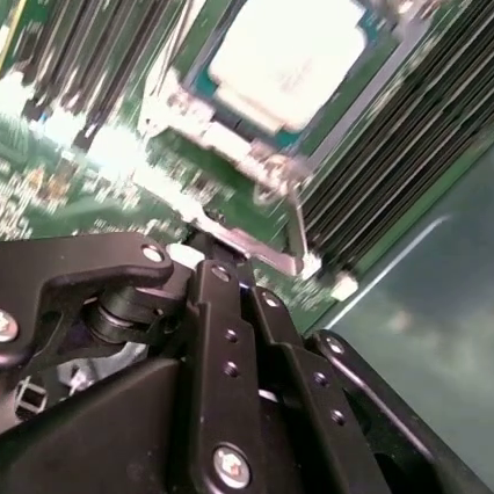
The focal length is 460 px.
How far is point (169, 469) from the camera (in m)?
0.066
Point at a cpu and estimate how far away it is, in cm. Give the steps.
Location: (285, 52)
Edges: (236, 20), (338, 83)
Apparent size = sqrt((338 - 236)**2 + (83 - 20)**2) = 120 px
Physical size ~ 4.3 cm
Distance from the camera = focal length * physical size / apparent size = 460 * 4.3 / 120 = 16.5 cm
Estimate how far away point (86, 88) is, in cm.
17.2
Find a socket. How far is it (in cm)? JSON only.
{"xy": [201, 129], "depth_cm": 17.7}
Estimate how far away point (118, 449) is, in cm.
6.6
